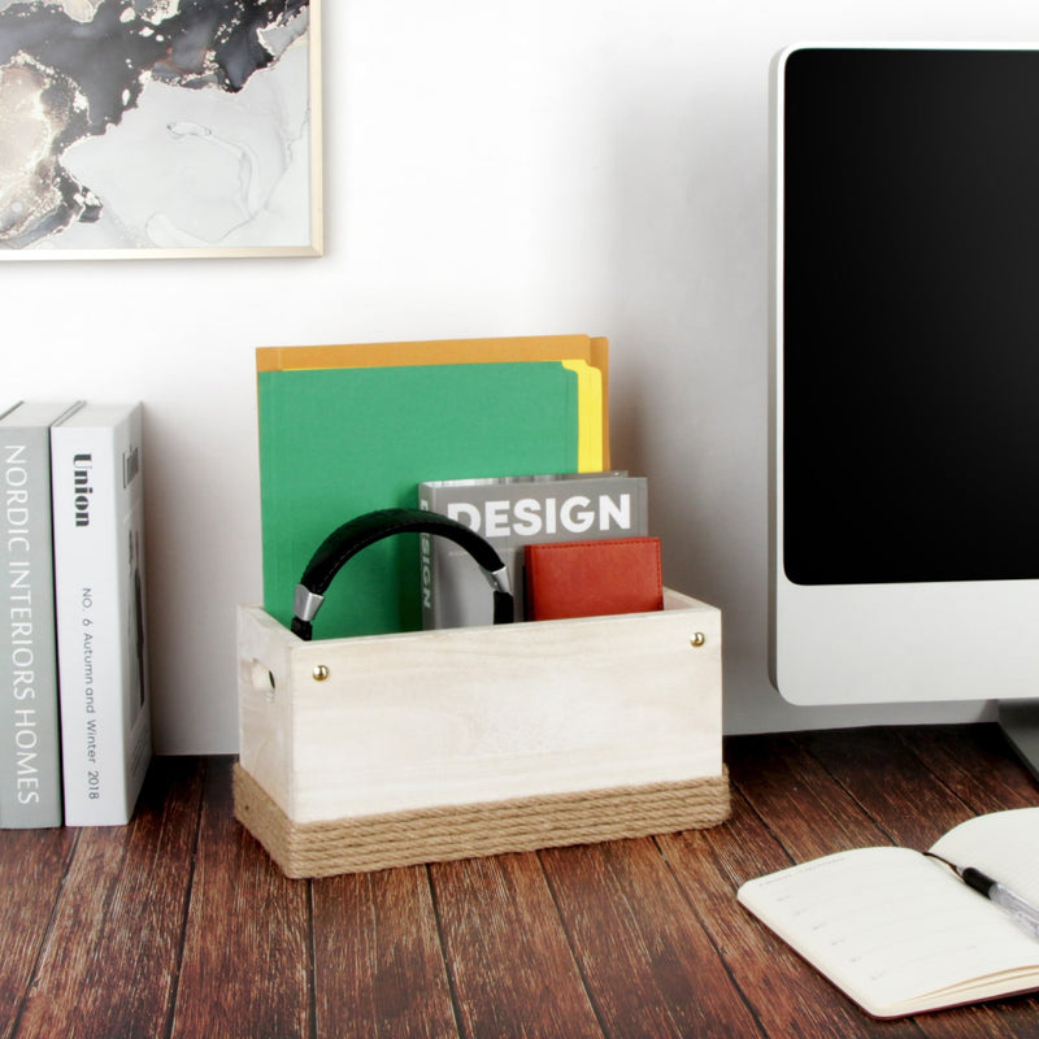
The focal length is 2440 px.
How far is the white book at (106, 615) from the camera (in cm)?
161.5
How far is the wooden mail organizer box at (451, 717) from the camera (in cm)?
155.8
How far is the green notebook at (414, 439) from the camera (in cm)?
161.3
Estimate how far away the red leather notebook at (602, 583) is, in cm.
160.0
